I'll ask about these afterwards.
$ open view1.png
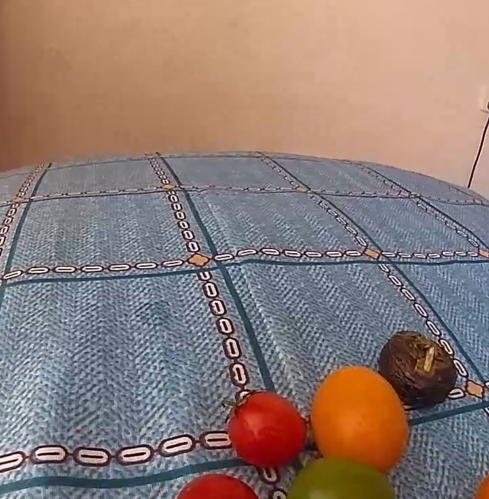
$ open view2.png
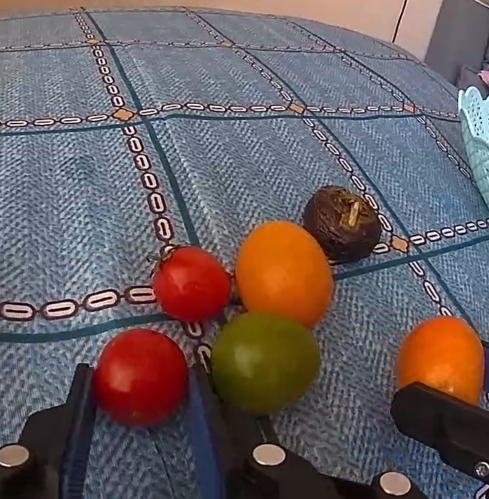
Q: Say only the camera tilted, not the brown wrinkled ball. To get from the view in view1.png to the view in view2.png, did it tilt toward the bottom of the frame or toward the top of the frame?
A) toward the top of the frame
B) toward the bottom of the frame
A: B
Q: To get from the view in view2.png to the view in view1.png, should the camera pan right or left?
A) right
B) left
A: B
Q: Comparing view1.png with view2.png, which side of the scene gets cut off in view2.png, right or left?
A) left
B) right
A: A
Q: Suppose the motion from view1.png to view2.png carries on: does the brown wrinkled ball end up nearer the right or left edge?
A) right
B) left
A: B
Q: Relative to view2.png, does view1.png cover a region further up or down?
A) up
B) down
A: A
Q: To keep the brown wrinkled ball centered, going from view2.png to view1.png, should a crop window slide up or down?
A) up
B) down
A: B
